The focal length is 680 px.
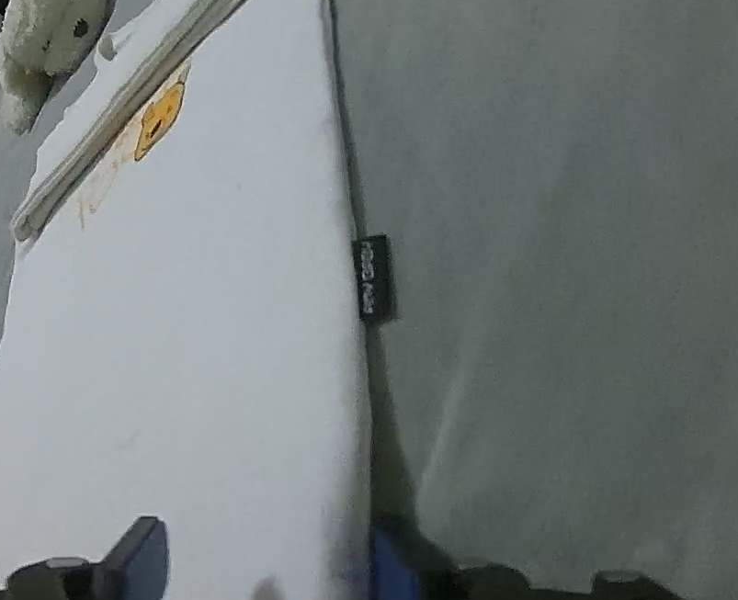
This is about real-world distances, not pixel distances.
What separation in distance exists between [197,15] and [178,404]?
238mm

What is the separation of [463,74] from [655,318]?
0.098 meters

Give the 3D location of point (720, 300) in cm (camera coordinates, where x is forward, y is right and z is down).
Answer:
(11.1, 6.3, -0.1)

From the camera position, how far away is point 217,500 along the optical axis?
0.188m

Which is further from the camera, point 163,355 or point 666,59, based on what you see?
point 163,355

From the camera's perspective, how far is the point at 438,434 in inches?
5.74

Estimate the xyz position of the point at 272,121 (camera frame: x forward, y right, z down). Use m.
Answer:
(0.252, -0.035, -0.068)

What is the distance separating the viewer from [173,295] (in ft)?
0.854

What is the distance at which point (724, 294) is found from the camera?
11.1 cm

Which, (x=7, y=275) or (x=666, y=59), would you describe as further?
(x=7, y=275)

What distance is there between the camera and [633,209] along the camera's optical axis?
132 millimetres

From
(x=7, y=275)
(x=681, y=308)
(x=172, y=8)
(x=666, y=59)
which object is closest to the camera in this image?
(x=681, y=308)

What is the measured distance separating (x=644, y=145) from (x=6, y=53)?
2.504ft

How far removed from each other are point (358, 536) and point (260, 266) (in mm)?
101

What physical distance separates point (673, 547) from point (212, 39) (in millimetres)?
335

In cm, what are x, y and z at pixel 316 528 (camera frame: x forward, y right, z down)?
(15.6, -1.2, 5.4)

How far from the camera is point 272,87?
0.264 metres

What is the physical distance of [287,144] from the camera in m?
0.238

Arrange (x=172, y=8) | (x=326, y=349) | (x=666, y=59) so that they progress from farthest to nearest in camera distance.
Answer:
(x=172, y=8)
(x=326, y=349)
(x=666, y=59)

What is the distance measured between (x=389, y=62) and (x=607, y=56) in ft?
0.283

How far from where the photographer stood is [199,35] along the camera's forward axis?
0.364 metres

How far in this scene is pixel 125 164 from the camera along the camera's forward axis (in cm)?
37.2

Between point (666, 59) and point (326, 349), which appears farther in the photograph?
point (326, 349)
